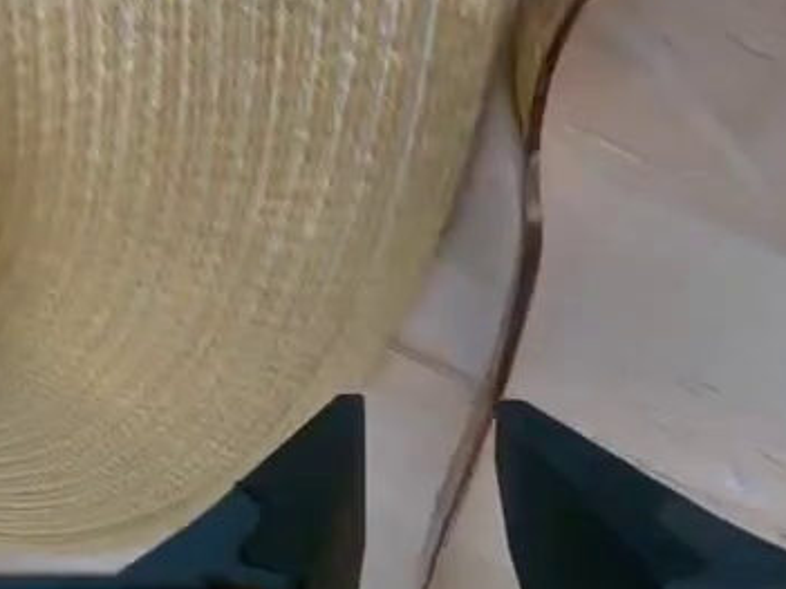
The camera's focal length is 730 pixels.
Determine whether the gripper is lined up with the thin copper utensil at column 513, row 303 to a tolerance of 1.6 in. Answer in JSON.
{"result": true}

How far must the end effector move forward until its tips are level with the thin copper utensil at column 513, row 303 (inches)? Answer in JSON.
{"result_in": 0.5}

